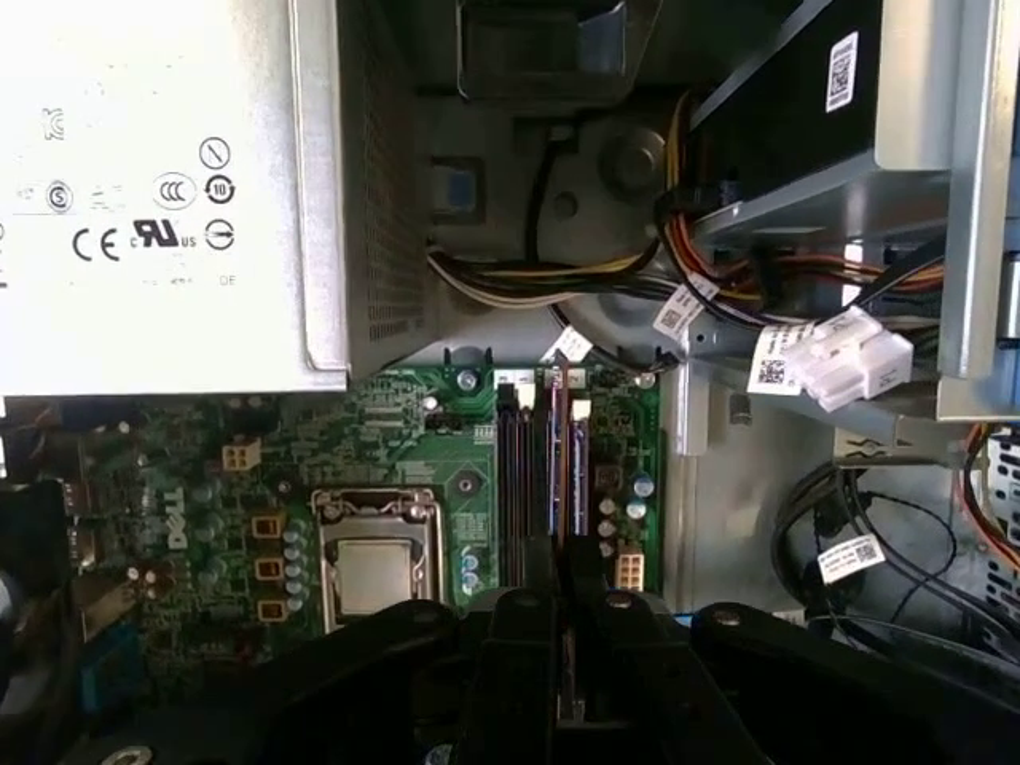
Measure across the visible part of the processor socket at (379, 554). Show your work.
Real size ~ 4.9 cm
Edges: (323, 560), (442, 548)
Size in pixels = sqrt((442 - 323)**2 + (560 - 548)**2) = 120 px
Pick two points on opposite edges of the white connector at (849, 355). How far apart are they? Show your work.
Real size ~ 2.0 cm
Edges: (830, 320), (872, 397)
Size in pixels = sqrt((872 - 830)**2 + (397 - 320)**2) = 88 px
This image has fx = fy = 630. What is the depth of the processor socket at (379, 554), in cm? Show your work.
Distance from the camera = focal length * real size / size in pixels = 630 * 4.9 / 120 = 25.7 cm
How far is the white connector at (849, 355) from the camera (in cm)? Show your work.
Distance from the camera = focal length * real size / size in pixels = 630 * 2.0 / 88 = 14.3 cm
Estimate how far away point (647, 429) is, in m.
0.261
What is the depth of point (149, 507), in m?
0.262
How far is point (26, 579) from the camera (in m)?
0.193
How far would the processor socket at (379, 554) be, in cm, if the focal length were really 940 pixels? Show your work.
Distance from the camera = focal length * real size / size in pixels = 940 * 4.9 / 120 = 38.4 cm
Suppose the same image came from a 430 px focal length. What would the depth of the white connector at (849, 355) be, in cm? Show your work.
Distance from the camera = focal length * real size / size in pixels = 430 * 2.0 / 88 = 9.8 cm
